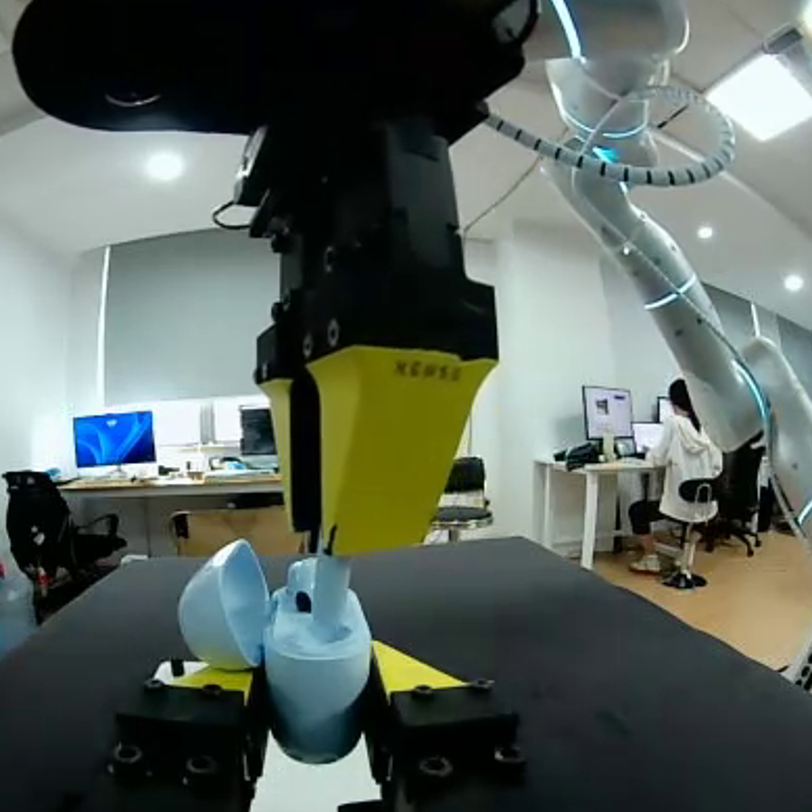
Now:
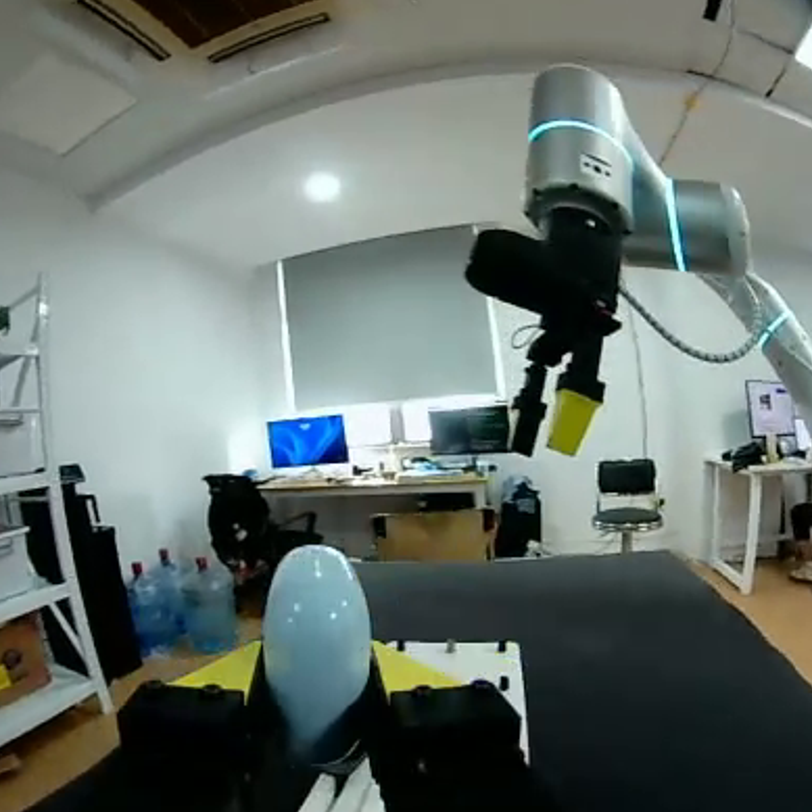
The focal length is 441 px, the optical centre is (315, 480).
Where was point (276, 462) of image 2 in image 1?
[80, 461]
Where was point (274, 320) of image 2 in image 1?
[94, 308]
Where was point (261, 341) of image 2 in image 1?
[79, 329]
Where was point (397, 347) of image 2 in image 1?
[214, 342]
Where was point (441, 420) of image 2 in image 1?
[253, 418]
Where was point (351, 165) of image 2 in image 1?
[198, 144]
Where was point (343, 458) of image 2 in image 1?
[149, 457]
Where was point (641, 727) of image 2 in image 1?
[581, 772]
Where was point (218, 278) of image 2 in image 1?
[41, 259]
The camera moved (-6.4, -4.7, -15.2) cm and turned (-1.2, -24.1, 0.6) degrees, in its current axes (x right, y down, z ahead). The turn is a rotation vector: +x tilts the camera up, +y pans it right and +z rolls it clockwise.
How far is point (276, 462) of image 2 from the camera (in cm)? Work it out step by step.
Match in image 1: (80, 461)
Lens distortion: too large to triangulate
Estimated depth ≈ 305.2 cm
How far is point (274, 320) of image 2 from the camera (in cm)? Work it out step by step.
Match in image 1: (94, 308)
Lens distortion: too large to triangulate
Estimated depth ≈ 333.9 cm
